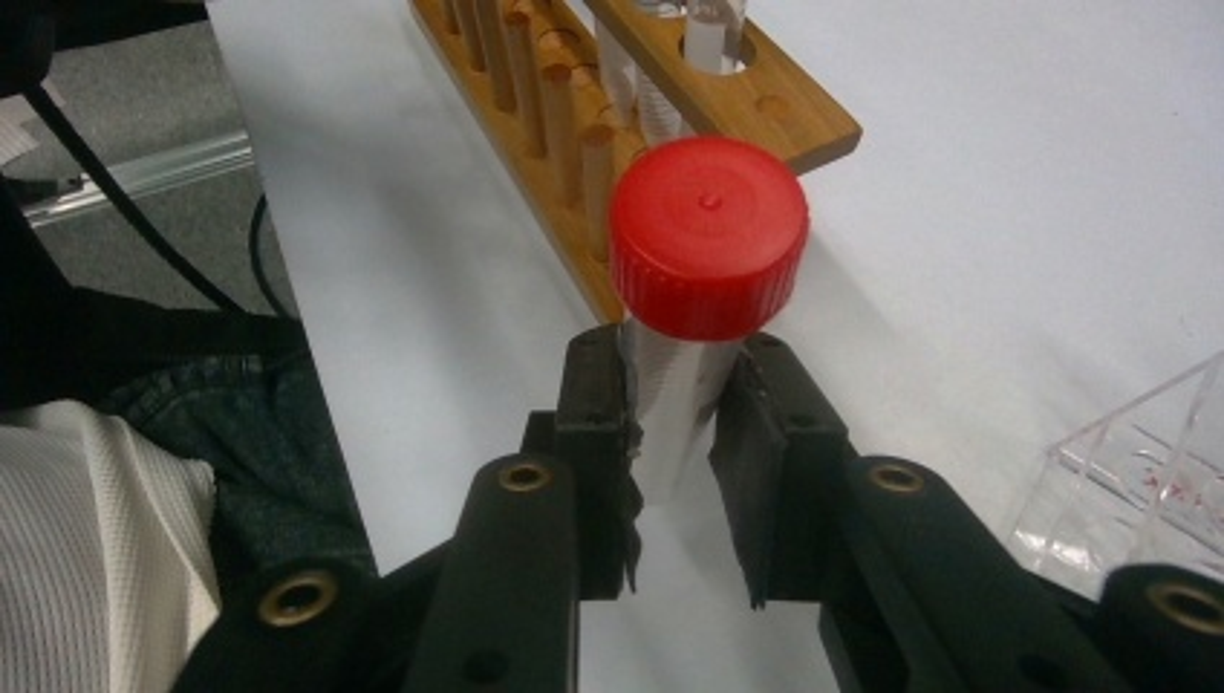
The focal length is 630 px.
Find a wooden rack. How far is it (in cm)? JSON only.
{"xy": [512, 44], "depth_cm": 21.2}
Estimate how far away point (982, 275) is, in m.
0.25
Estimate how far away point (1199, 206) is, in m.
0.27
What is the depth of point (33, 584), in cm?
20.2
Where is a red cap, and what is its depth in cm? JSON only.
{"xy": [708, 212], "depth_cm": 5.1}
